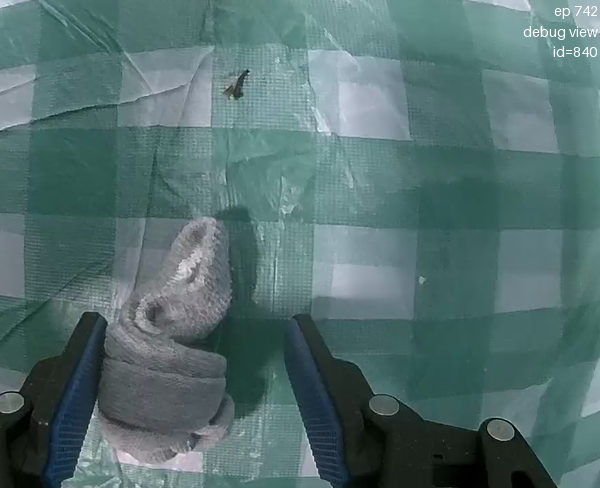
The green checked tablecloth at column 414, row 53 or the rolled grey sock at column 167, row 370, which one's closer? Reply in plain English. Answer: Looking at the rolled grey sock at column 167, row 370 and the green checked tablecloth at column 414, row 53, the camera sits closer to the rolled grey sock.
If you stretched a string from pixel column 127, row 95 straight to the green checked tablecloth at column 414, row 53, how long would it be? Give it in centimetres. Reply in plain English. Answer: The vector from pixel column 127, row 95 to the green checked tablecloth at column 414, row 53 has a length of 10.3 cm.
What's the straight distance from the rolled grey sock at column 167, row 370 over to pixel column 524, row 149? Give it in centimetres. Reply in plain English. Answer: As the crow flies, the rolled grey sock at column 167, row 370 to pixel column 524, row 149 is 14.5 cm.
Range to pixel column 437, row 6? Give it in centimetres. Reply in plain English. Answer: The distance from the camera to pixel column 437, row 6 comes out to 13.6 cm.
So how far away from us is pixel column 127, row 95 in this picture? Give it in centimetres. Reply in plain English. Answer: From the viewpoint of this photo, pixel column 127, row 95 is 12.4 cm away.
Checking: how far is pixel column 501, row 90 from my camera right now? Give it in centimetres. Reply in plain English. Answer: Relative to the camera, pixel column 501, row 90 sits at a depth of 14.0 cm.
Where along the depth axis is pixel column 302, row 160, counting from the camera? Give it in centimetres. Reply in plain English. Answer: The distance from the camera to pixel column 302, row 160 comes out to 13.2 cm.
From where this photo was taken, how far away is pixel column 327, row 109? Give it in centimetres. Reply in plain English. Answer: The picture puts pixel column 327, row 109 at a depth of 13.3 cm.
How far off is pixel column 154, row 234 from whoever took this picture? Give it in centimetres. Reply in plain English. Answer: The camera is separated from pixel column 154, row 234 by 12.7 cm.
